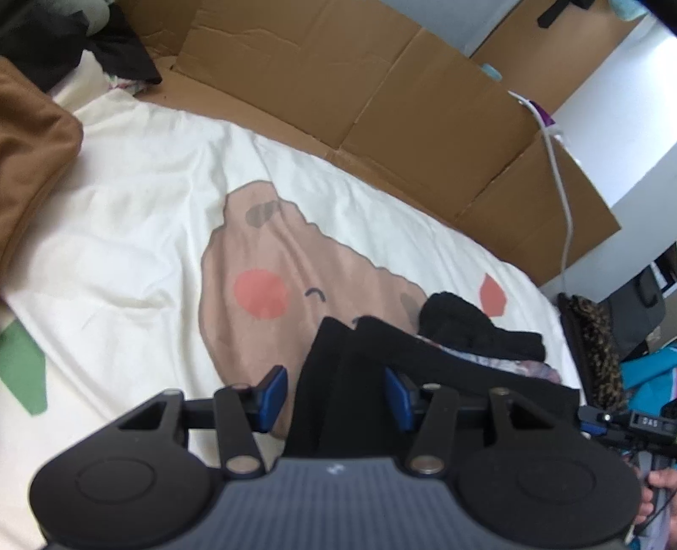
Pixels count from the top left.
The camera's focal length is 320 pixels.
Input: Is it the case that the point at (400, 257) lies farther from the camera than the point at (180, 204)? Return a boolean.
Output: true
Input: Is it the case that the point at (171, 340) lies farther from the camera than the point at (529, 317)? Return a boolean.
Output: false
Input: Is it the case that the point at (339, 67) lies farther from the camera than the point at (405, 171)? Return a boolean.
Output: false
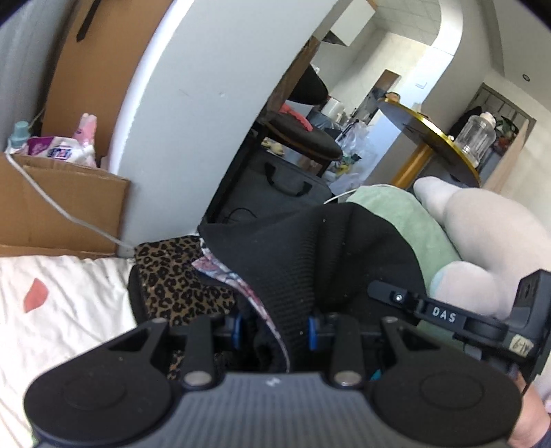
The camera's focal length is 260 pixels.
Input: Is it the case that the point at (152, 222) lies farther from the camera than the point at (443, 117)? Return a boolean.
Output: false
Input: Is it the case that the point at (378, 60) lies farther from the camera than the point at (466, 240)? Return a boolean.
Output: true
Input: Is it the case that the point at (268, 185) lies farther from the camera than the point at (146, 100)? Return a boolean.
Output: true
